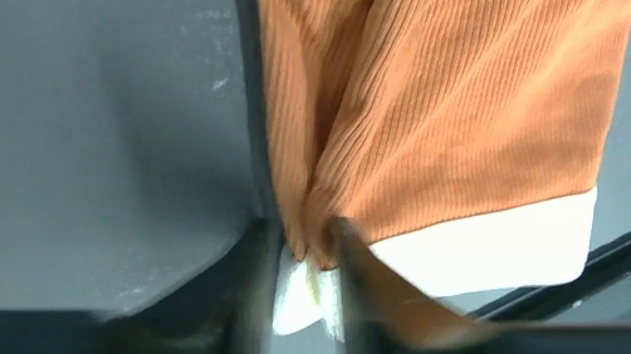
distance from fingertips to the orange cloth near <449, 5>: 0.08 meters
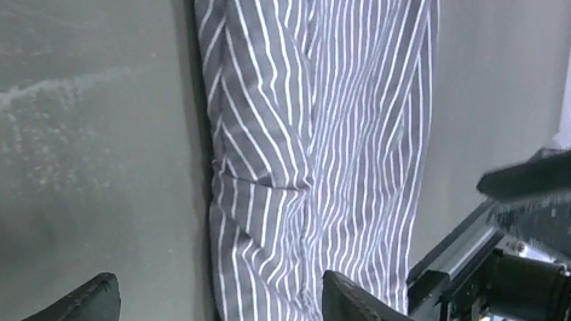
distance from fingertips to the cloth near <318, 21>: 0.13 meters
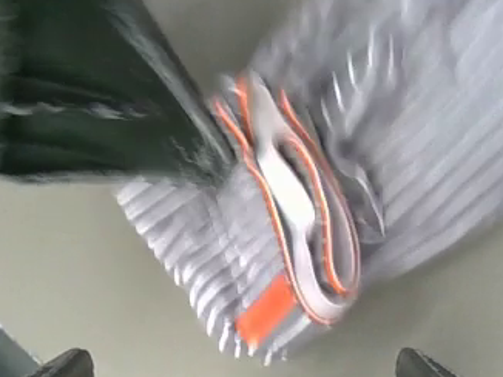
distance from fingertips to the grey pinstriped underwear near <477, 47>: 0.12 meters
